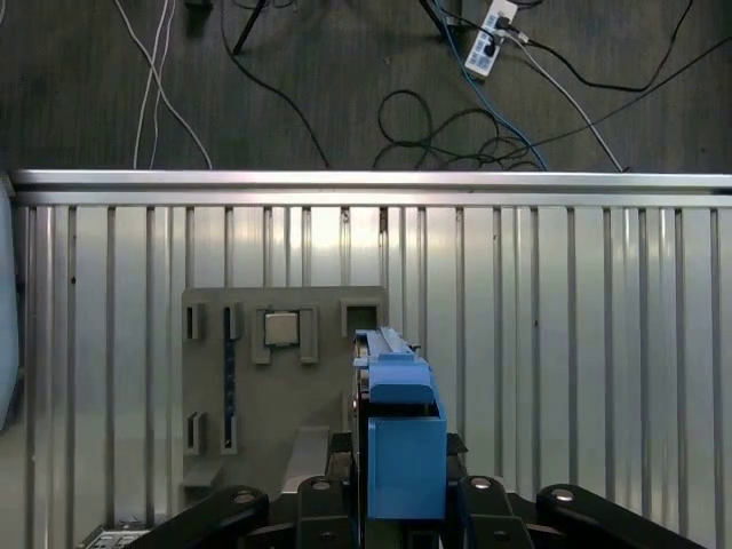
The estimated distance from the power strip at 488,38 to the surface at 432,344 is 46.5 inches.
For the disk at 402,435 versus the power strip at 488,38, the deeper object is the power strip.
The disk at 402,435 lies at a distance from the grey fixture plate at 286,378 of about 14.0 inches.
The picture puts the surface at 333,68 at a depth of 52.2 inches.
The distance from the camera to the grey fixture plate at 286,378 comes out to 18.0 inches.
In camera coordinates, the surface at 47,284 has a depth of 18.1 inches.
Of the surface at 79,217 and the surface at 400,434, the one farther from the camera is the surface at 79,217.
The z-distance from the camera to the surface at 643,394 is 18.9 inches.
